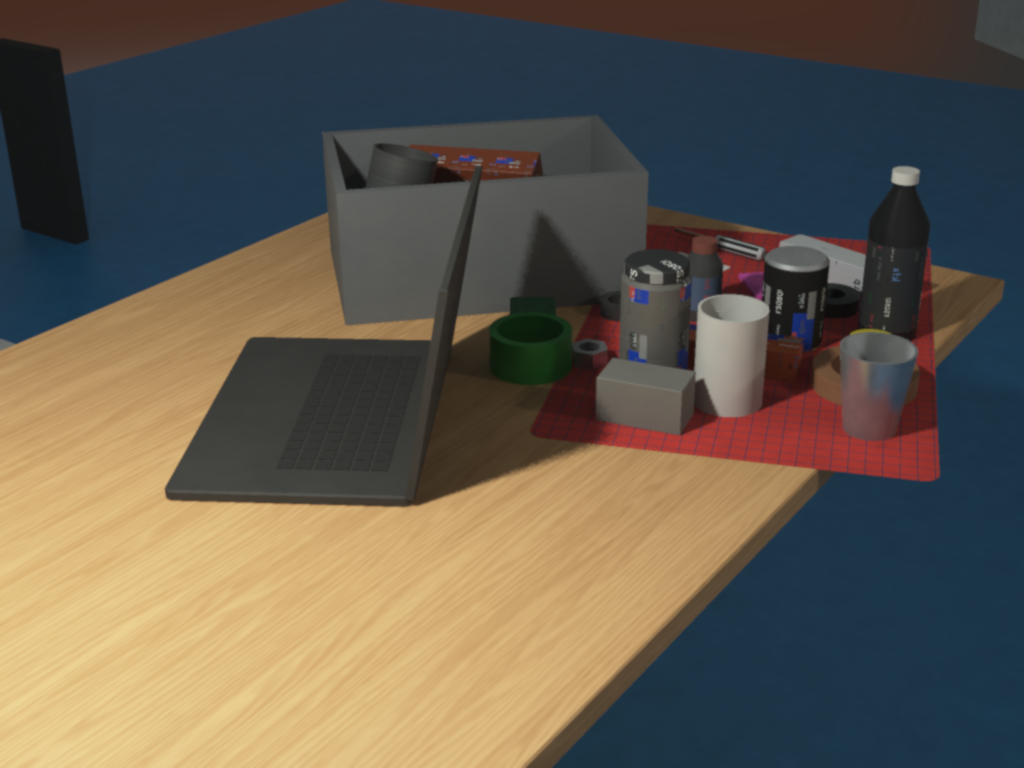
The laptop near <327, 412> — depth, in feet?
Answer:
It's about 4.9 feet away.
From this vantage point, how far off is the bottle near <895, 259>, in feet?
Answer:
Close to 5.3 feet.
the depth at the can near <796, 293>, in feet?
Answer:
About 5.3 feet.
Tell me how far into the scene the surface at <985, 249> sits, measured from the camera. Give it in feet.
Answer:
It's 13.8 feet away.
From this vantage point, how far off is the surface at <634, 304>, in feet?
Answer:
Close to 4.9 feet.
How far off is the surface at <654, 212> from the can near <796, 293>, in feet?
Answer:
roughly 1.7 feet
